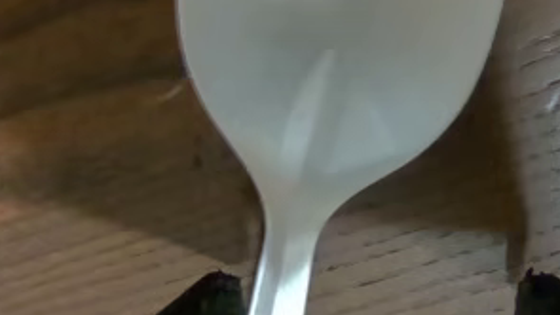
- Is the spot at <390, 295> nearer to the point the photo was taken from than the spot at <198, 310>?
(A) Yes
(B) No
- B
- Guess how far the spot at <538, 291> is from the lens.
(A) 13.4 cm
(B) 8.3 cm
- B
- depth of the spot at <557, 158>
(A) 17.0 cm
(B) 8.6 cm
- B
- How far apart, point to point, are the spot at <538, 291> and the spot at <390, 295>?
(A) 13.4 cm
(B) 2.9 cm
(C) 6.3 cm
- B
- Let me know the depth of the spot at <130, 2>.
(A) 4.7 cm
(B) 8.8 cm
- B
